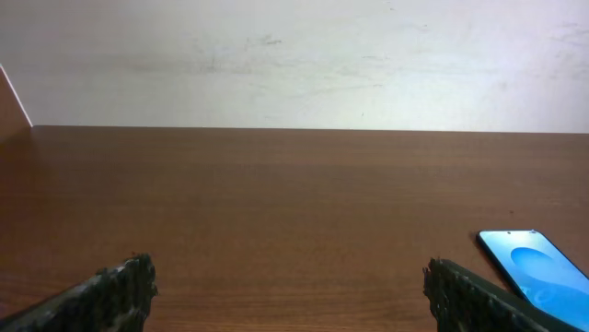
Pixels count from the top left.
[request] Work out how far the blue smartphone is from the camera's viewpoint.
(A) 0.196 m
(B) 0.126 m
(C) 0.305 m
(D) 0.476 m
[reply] C
